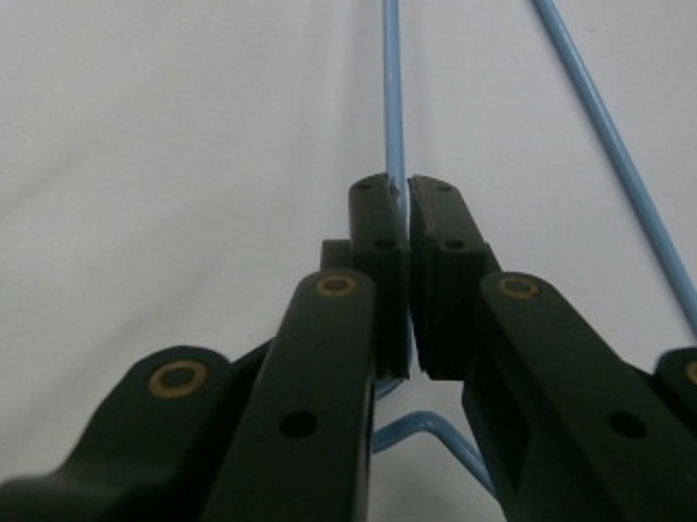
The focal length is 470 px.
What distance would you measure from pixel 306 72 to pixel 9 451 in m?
0.129

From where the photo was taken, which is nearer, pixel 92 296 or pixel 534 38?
pixel 92 296

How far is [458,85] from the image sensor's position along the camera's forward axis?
0.148 meters

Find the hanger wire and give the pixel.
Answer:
(390, 98)

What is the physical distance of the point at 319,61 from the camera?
0.146 metres

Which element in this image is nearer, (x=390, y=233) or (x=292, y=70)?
(x=390, y=233)

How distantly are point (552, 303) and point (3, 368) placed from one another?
13.3 centimetres

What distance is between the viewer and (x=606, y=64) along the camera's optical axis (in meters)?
0.153

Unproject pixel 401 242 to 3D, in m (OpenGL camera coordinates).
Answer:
(0.010, 0.004, -0.090)

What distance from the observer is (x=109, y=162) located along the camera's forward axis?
13.6 cm

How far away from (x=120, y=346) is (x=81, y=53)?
86mm

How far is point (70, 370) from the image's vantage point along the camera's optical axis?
0.126 meters

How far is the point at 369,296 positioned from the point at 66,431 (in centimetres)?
9.6

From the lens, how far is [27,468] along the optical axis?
0.399 ft

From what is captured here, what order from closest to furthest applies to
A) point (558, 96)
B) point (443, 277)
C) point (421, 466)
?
point (443, 277)
point (421, 466)
point (558, 96)

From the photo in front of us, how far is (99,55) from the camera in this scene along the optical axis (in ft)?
0.461

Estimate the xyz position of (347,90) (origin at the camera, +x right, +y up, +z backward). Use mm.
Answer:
(0, 52, -145)

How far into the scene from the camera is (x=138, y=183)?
0.135 metres
